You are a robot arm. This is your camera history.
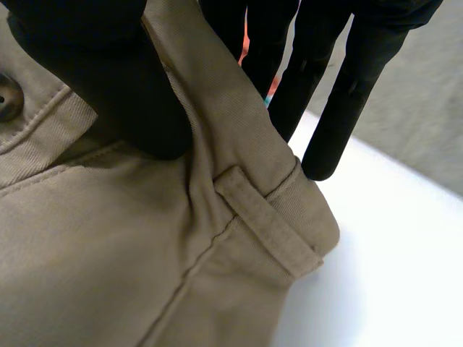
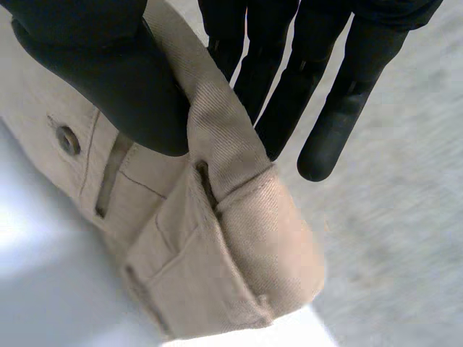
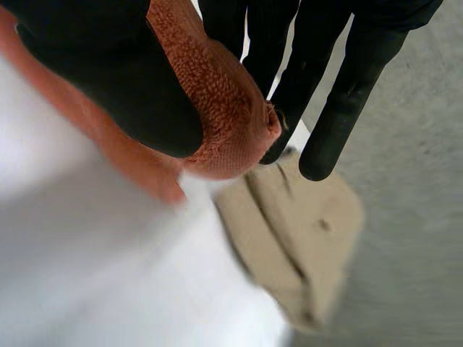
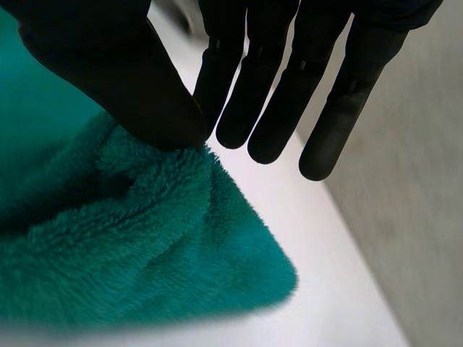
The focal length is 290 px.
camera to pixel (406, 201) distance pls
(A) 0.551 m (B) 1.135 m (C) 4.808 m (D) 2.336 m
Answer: (A)
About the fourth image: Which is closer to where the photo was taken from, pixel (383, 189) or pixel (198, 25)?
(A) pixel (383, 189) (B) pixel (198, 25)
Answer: (B)
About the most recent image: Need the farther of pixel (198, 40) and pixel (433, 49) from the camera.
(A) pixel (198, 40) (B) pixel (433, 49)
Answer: (B)
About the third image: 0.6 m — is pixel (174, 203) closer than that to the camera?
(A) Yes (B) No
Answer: (A)
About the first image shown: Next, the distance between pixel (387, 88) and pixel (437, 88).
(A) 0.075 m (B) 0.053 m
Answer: (A)
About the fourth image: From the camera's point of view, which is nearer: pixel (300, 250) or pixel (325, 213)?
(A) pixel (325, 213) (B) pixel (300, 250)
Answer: (B)
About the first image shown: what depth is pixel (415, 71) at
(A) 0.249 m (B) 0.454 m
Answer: (B)
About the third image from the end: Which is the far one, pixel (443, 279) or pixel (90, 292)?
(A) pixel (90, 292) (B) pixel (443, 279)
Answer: (B)
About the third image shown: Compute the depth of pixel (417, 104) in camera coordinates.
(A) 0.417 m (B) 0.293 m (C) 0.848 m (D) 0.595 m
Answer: (D)
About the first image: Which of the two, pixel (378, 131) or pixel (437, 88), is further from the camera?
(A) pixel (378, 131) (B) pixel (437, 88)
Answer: (A)
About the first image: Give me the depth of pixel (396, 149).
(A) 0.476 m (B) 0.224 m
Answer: (A)
